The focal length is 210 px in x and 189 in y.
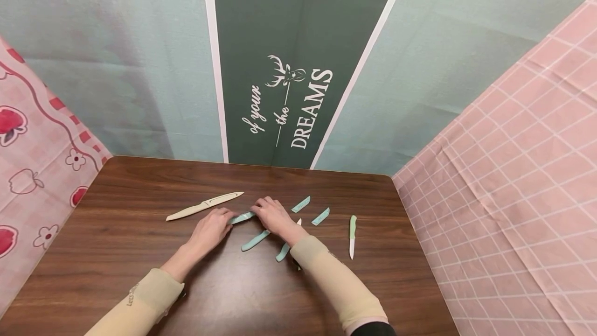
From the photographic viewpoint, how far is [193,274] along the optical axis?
52.5cm

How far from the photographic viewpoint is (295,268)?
57.1 centimetres

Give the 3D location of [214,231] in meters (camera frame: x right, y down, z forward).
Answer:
(-0.182, 0.158, 0.490)

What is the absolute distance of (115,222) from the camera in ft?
1.829

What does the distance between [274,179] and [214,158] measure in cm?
21.6

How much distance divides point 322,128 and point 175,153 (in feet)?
1.572

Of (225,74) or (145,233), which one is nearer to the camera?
(225,74)

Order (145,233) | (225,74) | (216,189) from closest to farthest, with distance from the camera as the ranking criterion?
1. (225,74)
2. (145,233)
3. (216,189)

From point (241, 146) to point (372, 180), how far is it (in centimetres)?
50.7

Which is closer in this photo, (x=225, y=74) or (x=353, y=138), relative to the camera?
(x=225, y=74)

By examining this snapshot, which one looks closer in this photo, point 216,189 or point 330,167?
point 216,189

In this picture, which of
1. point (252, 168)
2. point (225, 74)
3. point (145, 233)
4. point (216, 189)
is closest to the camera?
point (225, 74)

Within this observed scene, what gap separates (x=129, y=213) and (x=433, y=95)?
878 millimetres

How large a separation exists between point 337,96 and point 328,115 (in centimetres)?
6.7

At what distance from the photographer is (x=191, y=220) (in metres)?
0.595

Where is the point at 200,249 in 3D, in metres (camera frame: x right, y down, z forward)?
(-0.197, 0.191, 0.453)

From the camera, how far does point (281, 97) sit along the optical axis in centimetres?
53.1

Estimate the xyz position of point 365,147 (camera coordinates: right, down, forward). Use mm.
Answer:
(248, -80, 740)

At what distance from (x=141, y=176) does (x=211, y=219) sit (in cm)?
32.5

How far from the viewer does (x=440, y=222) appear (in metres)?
0.650

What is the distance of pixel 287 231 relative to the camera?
1.696ft

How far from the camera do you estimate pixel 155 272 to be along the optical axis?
0.398 meters

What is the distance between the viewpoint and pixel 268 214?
54.5 centimetres
